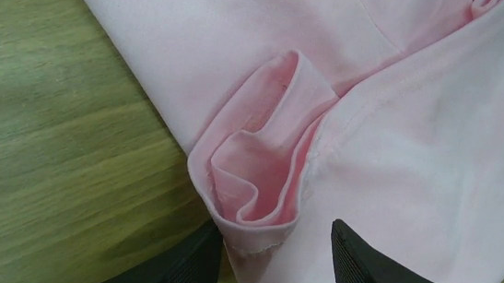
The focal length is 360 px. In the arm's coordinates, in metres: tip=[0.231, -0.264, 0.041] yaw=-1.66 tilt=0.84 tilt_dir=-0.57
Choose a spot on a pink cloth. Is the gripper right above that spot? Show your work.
Pink cloth: pixel (384, 95)
Spot straight below the gripper: (274, 228)
Offset right in the picture ≈ 0.064 m
Offset up in the picture ≈ 0.058 m
Picture right, in the arm's axes = (cos(yaw), sin(yaw)) = (cos(-1.66), sin(-1.66)) = (-0.089, -0.996)
Picture up, in the arm's axes = (-sin(yaw), cos(yaw)) = (0.996, -0.089)
Move = offset right × picture right + offset up × picture up = 0.064 × (-0.089, -0.996) + 0.058 × (0.996, -0.089) = (0.052, -0.069) m
Goal = tip + move = (0.231, -0.264) + (0.052, -0.069) = (0.283, -0.333) m
Length of the move = √(0.052² + (-0.069)²) = 0.086 m
Lined up (within 0.02 m)? 0.086 ≥ 0.02, so no
